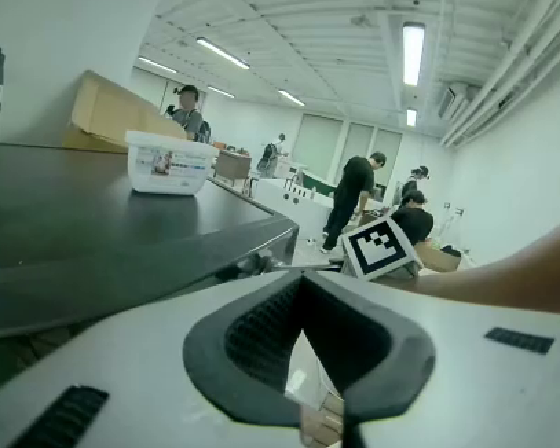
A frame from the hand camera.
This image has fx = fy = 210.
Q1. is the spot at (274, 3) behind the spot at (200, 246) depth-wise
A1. yes

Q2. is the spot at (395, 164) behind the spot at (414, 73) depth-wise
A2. yes

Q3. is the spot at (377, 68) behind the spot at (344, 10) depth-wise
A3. yes

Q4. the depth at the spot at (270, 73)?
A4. 3.82 meters

